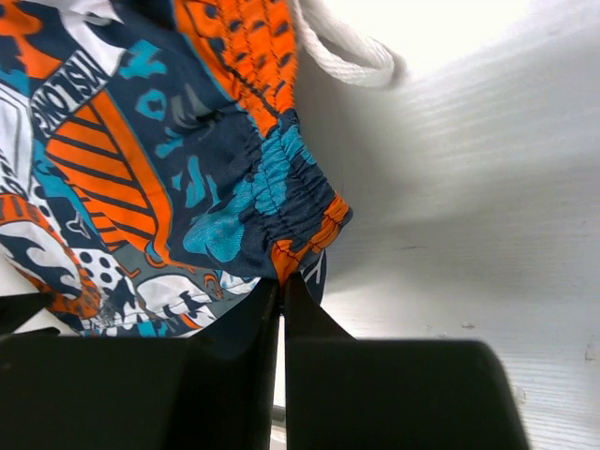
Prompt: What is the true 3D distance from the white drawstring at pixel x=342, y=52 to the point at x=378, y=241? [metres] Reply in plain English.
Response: The 3D distance between the white drawstring at pixel x=342, y=52 and the point at x=378, y=241 comes to 0.089 m.

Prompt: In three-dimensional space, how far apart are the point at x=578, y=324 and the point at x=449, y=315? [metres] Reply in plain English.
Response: Taking depth into account, the point at x=578, y=324 and the point at x=449, y=315 are 0.054 m apart.

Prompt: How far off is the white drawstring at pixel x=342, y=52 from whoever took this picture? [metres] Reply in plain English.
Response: From where the picture was taken, the white drawstring at pixel x=342, y=52 is about 0.144 m away.

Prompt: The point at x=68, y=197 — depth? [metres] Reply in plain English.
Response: The point at x=68, y=197 lies at roughly 0.266 m from the camera.

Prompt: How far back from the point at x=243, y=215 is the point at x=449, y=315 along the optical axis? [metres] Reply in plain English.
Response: The point at x=449, y=315 is more remote from the camera than the point at x=243, y=215 by 0.029 m.

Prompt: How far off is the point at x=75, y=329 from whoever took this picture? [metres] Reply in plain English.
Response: The point at x=75, y=329 is at a depth of 0.414 m.

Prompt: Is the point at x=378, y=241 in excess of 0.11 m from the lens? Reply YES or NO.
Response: YES

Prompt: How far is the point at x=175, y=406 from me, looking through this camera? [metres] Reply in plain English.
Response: In camera coordinates, the point at x=175, y=406 has a depth of 0.031 m.

